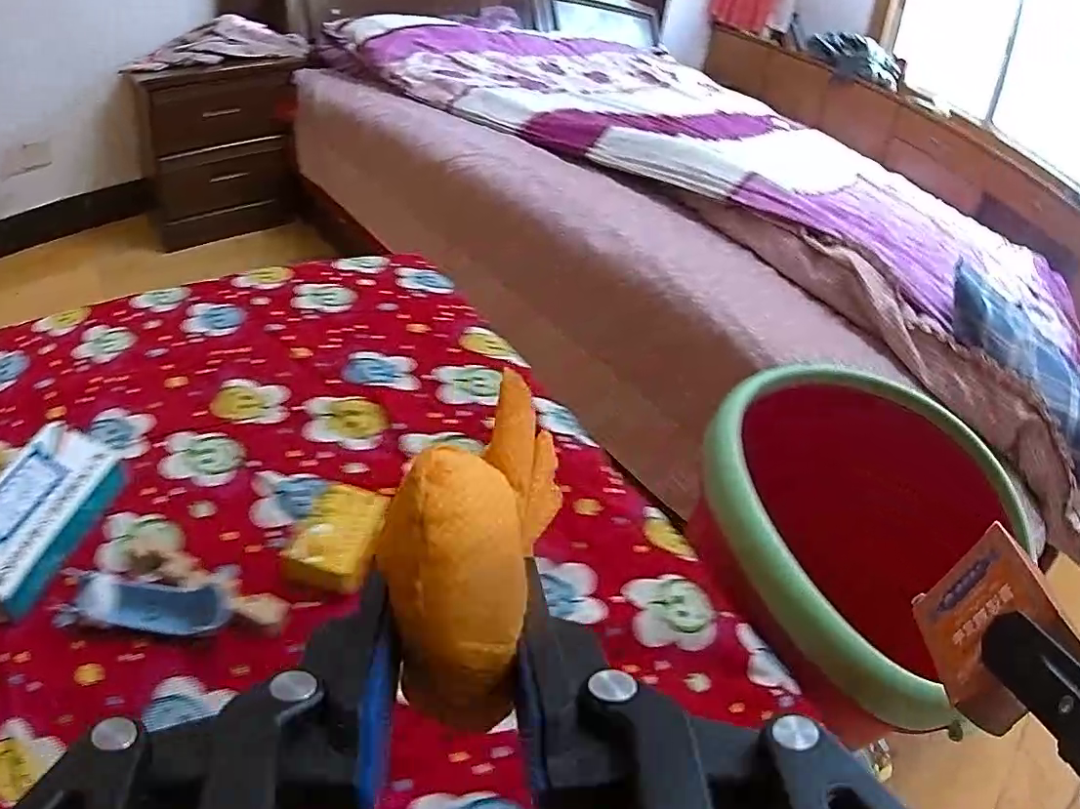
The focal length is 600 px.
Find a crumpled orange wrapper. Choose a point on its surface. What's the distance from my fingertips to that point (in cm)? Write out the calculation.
Where the fingertips would meet: at (460, 575), depth ≈ 13.1 cm
Crumpled orange wrapper: at (460, 555), depth ≈ 8.8 cm
Forward = object depth - fingertip depth = 8.8 - 13.1 = -4.3 cm
Right of the fingertips ≈ 0.0 cm
Down from the fingertips ≈ -1.4 cm
Distance = √(forward² + right² + down²) = √((-4.3)² + 0.0² + (-1.4)²) = 4.5 cm
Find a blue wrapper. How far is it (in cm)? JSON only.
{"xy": [147, 609], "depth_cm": 19.9}
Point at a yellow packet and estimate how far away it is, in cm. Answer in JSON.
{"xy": [338, 541], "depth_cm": 22.3}
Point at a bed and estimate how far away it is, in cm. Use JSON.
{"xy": [665, 184], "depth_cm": 96.3}
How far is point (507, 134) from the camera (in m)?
1.117
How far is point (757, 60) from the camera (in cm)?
250.0
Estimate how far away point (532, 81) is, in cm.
139.7
